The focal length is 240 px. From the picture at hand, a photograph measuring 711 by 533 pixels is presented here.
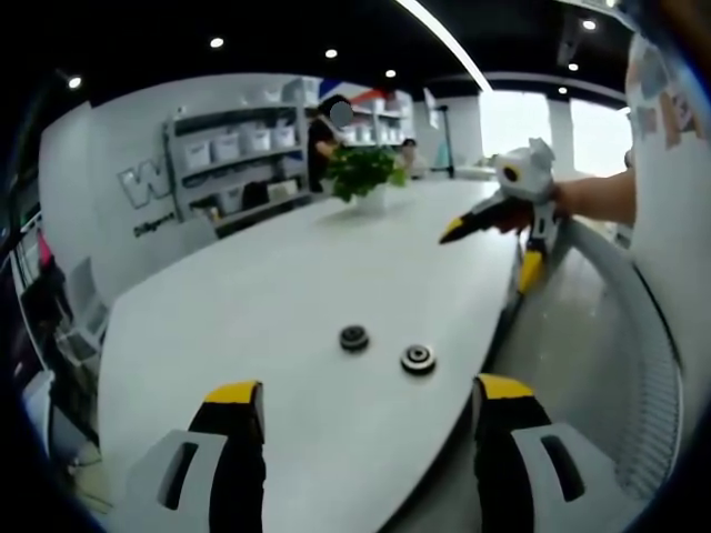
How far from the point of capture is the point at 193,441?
0.049 meters

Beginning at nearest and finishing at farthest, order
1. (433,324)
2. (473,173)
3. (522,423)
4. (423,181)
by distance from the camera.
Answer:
(522,423) → (433,324) → (423,181) → (473,173)

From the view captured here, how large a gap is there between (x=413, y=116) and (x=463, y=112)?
1.151 meters

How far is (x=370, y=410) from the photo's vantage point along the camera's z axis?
23.6 cm

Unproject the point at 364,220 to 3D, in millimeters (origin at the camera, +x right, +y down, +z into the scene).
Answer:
(5, -209, 910)

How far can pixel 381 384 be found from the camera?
0.266m

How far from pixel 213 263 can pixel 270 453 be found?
0.752 metres

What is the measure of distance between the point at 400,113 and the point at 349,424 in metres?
4.677

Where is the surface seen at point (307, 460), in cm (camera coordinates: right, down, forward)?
(-5.8, 19.2, 18.3)

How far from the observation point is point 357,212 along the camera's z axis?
3.469ft

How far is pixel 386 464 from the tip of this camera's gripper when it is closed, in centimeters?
14.1

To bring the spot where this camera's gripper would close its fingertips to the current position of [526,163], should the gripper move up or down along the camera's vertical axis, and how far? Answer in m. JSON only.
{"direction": "up", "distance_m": 0.187}

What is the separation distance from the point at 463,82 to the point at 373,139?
296.5 cm

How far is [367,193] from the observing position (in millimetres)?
911

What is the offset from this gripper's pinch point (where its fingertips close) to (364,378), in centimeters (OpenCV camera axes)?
(-0.2, 7.3, 16.4)

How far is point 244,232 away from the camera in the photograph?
107.8cm

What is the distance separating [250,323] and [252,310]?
4.6cm

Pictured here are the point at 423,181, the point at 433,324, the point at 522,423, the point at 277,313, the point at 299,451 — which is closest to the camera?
the point at 522,423

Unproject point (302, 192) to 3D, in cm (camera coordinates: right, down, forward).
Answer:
(-71.3, -95.2, 260.3)

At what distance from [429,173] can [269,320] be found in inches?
81.22

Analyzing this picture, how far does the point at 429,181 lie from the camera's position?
1766mm

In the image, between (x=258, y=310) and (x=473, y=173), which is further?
(x=473, y=173)

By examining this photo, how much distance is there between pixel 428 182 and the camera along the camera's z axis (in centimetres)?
168.4

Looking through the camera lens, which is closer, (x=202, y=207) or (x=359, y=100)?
(x=202, y=207)

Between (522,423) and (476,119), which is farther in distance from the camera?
(476,119)

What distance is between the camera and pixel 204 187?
2.046 m

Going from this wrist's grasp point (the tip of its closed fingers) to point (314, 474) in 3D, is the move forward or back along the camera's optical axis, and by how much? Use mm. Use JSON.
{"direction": "forward", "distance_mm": 53}
